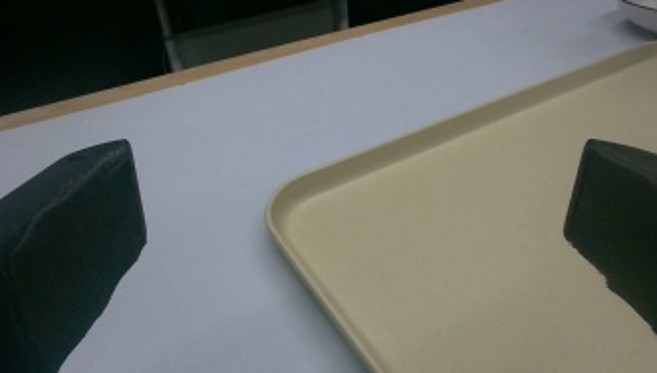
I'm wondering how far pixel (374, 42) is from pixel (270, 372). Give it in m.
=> About 0.379 m.
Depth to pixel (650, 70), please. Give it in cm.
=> About 33.8 cm.
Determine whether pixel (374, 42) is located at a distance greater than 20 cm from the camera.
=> Yes.
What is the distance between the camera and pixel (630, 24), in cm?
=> About 44.6 cm.
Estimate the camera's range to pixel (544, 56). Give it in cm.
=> About 38.9 cm.
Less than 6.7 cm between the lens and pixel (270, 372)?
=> No.
